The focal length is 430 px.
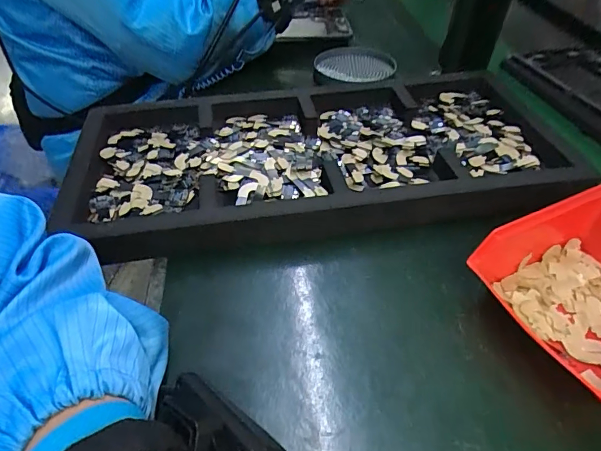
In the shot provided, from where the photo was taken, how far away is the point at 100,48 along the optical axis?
1.981 feet

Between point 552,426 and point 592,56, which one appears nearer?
point 552,426

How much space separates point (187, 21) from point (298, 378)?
464 millimetres

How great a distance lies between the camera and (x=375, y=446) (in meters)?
0.260

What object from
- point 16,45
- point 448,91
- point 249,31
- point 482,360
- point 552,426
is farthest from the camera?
point 16,45

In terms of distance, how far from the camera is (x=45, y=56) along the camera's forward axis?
0.629m

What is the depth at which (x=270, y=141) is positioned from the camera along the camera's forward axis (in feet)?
1.525

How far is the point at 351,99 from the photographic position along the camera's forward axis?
1.712 feet

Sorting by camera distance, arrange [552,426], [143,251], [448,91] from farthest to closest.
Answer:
[448,91], [143,251], [552,426]

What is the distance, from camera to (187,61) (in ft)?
1.783

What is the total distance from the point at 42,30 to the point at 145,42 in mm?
166

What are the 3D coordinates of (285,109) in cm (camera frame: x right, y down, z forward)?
(-1.7, -13.4, 50.2)

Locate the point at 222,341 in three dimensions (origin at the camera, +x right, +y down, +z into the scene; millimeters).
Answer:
(-55, 83, 311)

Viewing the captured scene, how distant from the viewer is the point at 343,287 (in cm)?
35.1

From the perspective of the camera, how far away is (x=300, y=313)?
333mm

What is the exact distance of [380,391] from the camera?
286 millimetres

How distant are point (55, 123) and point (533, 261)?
0.715 m

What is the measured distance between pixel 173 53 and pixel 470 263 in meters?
0.432

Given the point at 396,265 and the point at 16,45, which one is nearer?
the point at 396,265

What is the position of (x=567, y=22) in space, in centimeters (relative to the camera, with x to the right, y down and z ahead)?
(34.6, -26.3, 56.3)

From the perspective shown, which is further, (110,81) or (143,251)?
(110,81)

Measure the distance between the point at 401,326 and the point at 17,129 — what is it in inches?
57.97

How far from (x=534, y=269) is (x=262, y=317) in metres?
0.219
